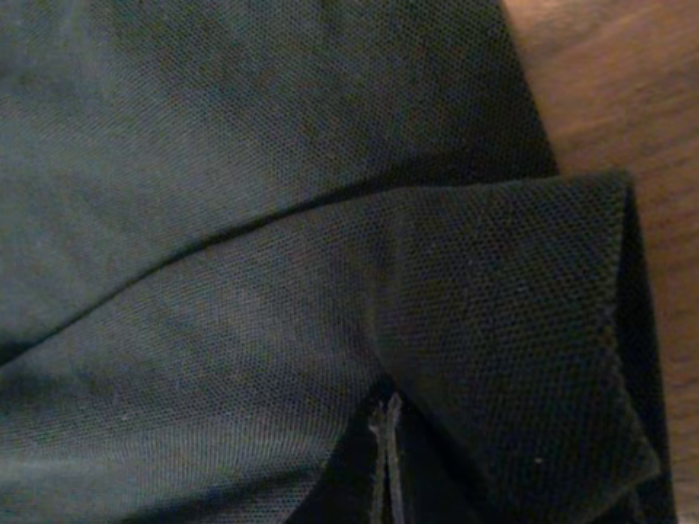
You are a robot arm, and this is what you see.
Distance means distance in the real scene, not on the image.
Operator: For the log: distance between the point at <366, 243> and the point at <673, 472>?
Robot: 0.067 m
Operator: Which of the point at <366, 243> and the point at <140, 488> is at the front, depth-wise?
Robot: the point at <366, 243>
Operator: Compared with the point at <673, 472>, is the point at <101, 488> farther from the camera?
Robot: yes
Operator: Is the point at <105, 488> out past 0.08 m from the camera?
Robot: yes
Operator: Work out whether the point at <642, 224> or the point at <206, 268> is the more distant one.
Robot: the point at <206, 268>
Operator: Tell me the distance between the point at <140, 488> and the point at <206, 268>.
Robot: 0.066 m
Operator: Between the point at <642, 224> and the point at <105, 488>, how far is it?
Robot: 0.151 m
